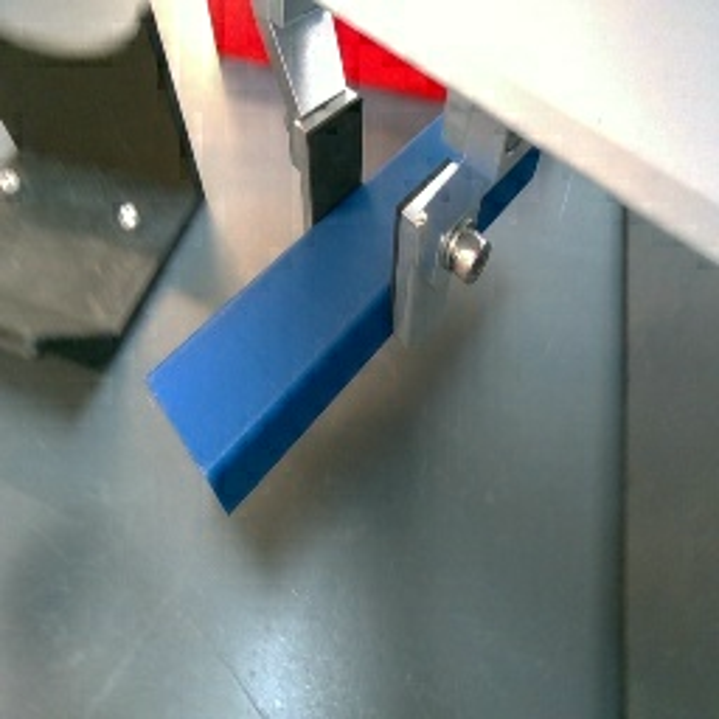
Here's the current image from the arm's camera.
Give me the depth of the spot at (290,652).
a) 0.039 m
b) 0.139 m
c) 0.260 m
d) 0.074 m
Answer:
b
Camera distance of the spot at (346,127)?
a) 0.134 m
b) 0.619 m
c) 0.288 m
d) 1.330 m
Answer:
a
Let me know how far beyond the spot at (616,526) the spot at (66,262) sits along the viewing direction.
a) 0.029 m
b) 0.206 m
c) 0.108 m
d) 0.056 m
Answer:
d
Which has the lower depth value, the spot at (46,167) or the spot at (51,394)?
a) the spot at (51,394)
b) the spot at (46,167)
Answer:
a
Need depth of the spot at (158,161) from the camera.
a) 0.106 m
b) 0.217 m
Answer:
b
Not the pixel distance, the real one: how far is the spot at (616,526) from the spot at (158,161)?
a) 0.119 m
b) 0.232 m
Answer:
b
Measure the straight-line distance from the spot at (66,262) to the spot at (290,652).
a) 0.082 m
b) 0.172 m
c) 0.039 m
Answer:
b
